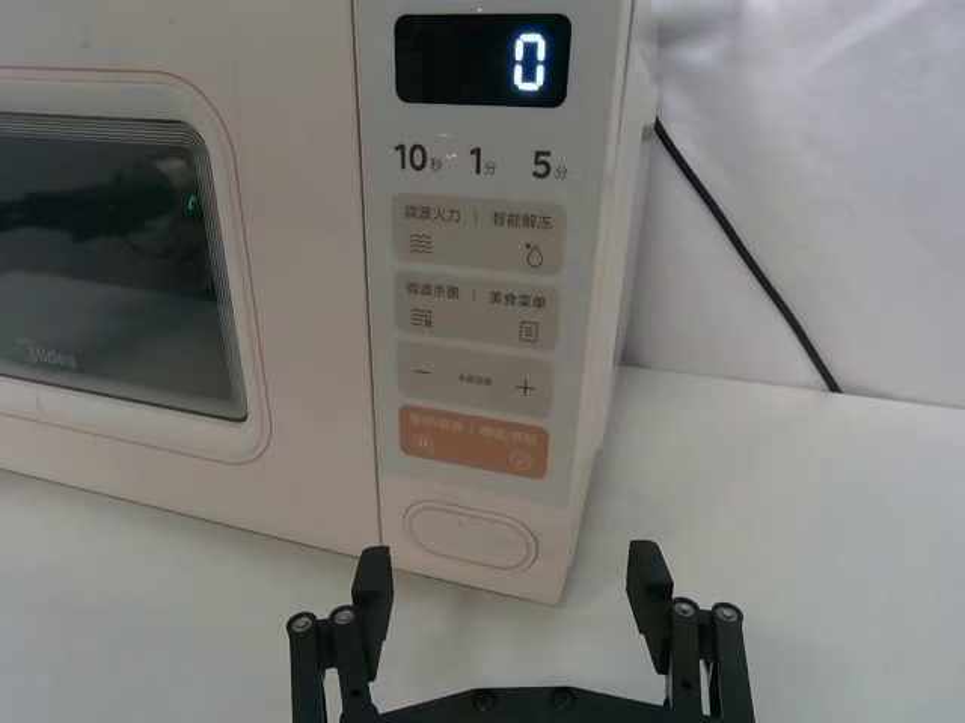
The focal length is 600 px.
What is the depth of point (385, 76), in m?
0.181
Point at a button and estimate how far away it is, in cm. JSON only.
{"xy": [469, 536], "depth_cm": 24.6}
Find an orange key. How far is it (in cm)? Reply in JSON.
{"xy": [475, 440], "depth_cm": 22.5}
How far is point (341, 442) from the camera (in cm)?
24.6
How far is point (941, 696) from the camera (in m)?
0.231
